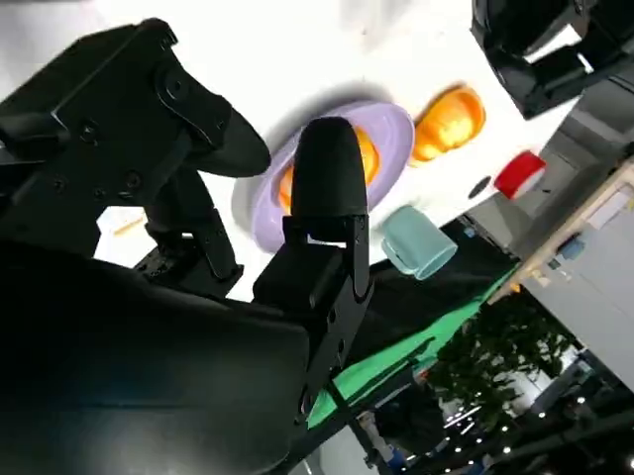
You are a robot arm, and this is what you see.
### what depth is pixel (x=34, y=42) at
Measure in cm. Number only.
17.7

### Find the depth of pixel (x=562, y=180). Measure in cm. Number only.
204.3

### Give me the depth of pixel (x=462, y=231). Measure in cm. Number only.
124.5

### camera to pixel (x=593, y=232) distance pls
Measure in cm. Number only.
210.7

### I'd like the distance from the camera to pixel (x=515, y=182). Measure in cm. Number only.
73.9

